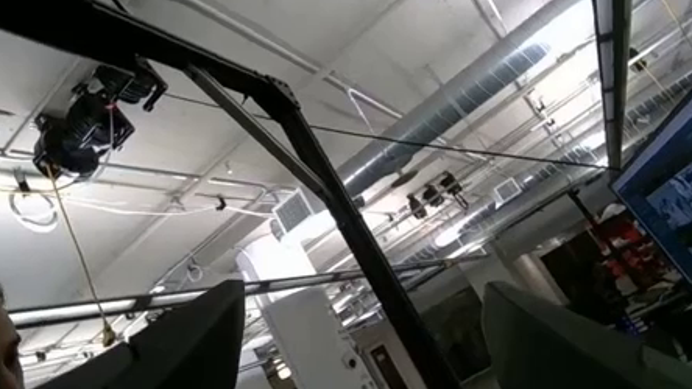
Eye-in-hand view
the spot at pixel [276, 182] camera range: 4.4 m
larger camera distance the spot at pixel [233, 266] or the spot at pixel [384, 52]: The spot at pixel [233, 266]
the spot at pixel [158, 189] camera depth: 3.6 m
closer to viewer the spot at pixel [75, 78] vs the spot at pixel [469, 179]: The spot at pixel [75, 78]
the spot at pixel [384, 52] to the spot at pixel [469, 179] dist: 3.0 m
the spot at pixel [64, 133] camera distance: 2.4 m
